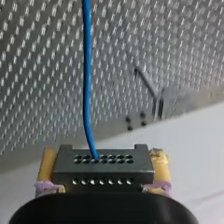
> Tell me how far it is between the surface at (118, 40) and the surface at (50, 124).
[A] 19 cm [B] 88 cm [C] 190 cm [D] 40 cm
[A] 19 cm
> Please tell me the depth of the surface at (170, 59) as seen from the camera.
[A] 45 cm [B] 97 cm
[A] 45 cm
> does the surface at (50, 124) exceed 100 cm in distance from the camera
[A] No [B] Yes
[A] No
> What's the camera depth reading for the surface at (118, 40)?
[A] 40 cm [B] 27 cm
[A] 40 cm
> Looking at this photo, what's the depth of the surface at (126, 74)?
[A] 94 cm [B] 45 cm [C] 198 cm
[B] 45 cm
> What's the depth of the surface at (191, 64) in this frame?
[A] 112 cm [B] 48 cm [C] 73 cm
[B] 48 cm
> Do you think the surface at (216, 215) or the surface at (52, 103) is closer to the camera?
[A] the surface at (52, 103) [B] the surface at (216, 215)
[A] the surface at (52, 103)
